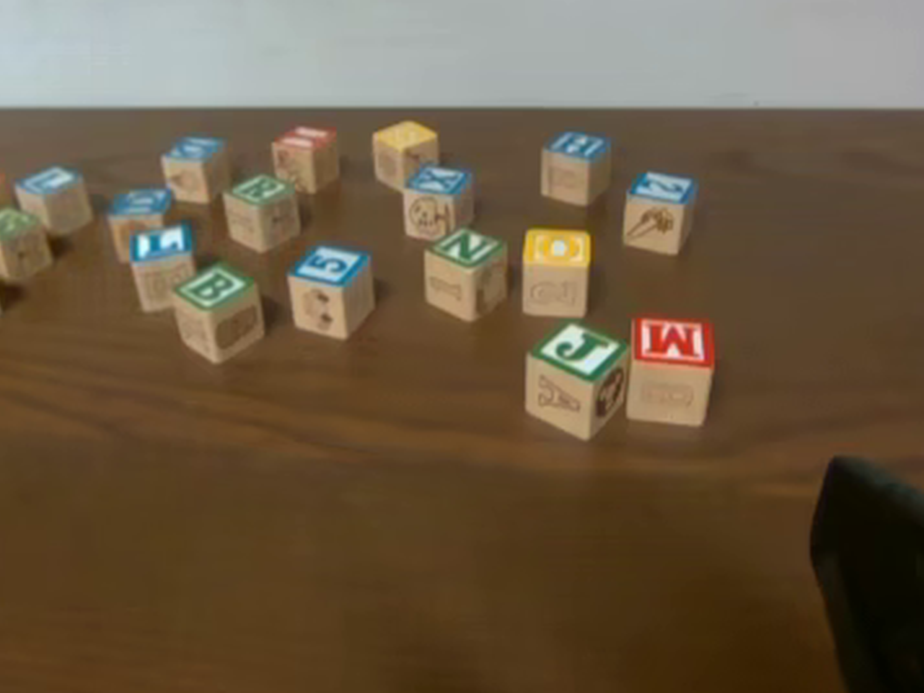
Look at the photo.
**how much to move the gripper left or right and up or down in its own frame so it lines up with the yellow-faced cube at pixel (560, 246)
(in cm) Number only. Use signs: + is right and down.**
8.7, 9.4

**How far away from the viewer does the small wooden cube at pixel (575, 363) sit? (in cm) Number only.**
32.4

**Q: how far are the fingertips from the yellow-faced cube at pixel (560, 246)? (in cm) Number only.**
31.4

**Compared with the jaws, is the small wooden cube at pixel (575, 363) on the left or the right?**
right

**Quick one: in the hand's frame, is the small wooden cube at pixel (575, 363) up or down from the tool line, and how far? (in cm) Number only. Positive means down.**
10.6

